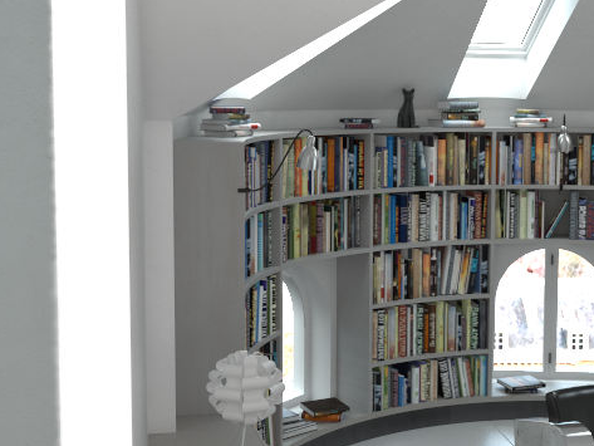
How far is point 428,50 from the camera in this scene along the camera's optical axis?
23.0 ft

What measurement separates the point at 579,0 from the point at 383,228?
195 cm

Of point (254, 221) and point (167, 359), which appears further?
point (254, 221)

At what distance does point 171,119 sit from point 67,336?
2.65 m

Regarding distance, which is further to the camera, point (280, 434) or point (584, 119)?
point (584, 119)

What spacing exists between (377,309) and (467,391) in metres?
0.96

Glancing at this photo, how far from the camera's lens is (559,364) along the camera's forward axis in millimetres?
33411

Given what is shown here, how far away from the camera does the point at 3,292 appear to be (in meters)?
2.64

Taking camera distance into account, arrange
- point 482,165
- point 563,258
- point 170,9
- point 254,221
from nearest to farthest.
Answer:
point 170,9
point 254,221
point 482,165
point 563,258

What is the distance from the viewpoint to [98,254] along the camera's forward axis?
265 centimetres

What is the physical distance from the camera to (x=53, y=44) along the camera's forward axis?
2.58m

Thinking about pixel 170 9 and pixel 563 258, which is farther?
pixel 563 258

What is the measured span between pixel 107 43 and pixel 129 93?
0.98 ft

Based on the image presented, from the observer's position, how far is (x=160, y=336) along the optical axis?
17.5ft

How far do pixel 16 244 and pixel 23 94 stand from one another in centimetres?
34

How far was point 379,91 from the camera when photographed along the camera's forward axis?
7334 mm

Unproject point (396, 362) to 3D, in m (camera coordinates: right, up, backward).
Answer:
(0.67, -0.93, -7.46)

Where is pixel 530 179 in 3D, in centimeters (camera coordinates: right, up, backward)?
(161, 30, -759)

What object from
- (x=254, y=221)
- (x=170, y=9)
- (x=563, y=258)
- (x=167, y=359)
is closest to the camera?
(x=170, y=9)

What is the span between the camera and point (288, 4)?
4144 mm

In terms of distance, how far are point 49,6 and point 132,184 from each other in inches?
23.9

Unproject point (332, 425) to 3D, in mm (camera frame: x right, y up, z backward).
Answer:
(229, -1289, -7162)

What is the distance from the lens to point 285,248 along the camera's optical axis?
6.68 meters
